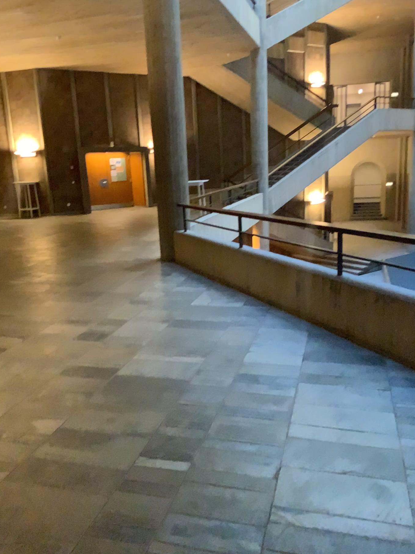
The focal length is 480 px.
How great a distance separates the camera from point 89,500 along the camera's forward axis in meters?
2.31

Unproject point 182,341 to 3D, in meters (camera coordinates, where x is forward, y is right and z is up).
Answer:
(4.34, -0.22, -0.57)

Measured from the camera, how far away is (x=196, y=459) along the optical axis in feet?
8.49

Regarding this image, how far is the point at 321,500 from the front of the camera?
2.24 m

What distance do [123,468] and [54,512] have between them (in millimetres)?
401

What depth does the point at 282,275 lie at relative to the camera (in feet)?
16.4

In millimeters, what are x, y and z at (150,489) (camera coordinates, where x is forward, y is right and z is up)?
(2369, -276, -1029)

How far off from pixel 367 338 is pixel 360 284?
45 centimetres

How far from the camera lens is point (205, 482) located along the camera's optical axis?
2.40 m

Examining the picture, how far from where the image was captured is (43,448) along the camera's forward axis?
9.01ft

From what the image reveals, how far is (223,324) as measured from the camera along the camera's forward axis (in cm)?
472

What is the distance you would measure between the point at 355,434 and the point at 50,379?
220 centimetres

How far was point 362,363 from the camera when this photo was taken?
3.68 m

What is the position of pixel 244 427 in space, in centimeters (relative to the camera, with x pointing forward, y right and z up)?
(288, 22, -89)

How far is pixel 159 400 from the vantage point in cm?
326

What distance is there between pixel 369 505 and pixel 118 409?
5.33 feet

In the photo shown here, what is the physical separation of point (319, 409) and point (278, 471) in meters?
0.68

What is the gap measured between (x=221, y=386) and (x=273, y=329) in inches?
49.2
